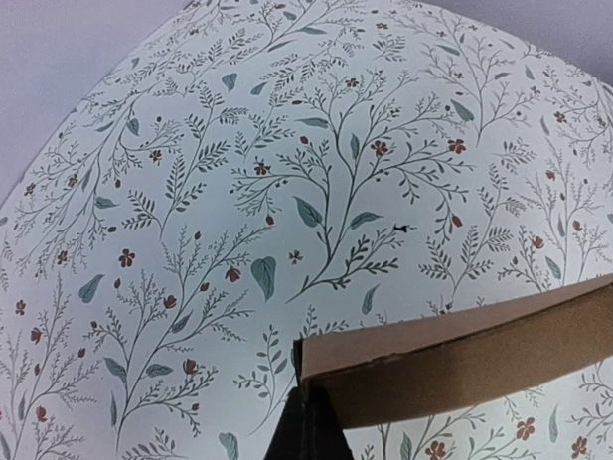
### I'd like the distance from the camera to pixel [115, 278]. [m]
around 0.257 m

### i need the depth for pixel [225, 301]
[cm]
around 24.5 cm

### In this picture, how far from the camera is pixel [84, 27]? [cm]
around 31.4 cm

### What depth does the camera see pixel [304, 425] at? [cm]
around 7.2 cm

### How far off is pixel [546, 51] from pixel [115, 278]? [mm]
around 601 mm

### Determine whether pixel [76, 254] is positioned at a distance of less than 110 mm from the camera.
nope

